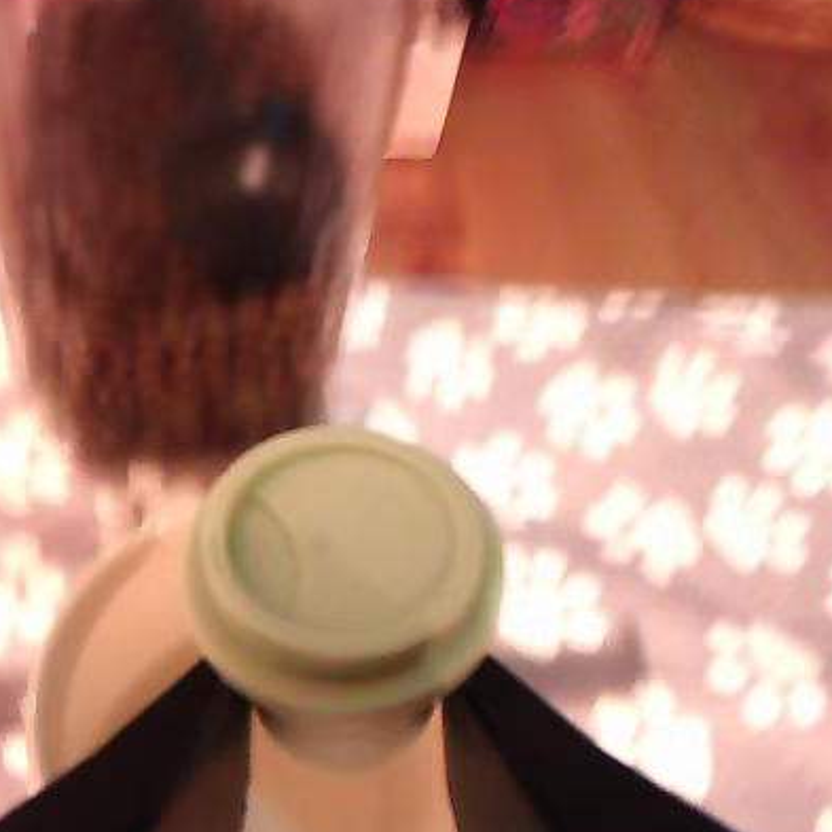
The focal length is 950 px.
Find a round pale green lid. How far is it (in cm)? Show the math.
Position in the image: (346, 562)
Endpoints: (189, 569), (500, 569)
Span in pixels = 500 - 189 = 311 px
Actual span ≈ 3.3 cm
Distance = focal length * actual span / span in pixels = 950 * 3.3 / 311 = 10.1 cm
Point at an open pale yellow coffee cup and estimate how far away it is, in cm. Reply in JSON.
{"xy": [100, 665], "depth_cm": 18.6}
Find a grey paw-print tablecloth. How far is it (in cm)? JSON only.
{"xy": [722, 509], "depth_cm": 29.6}
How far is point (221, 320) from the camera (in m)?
0.240
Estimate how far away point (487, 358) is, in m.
0.326
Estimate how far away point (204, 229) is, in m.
0.217
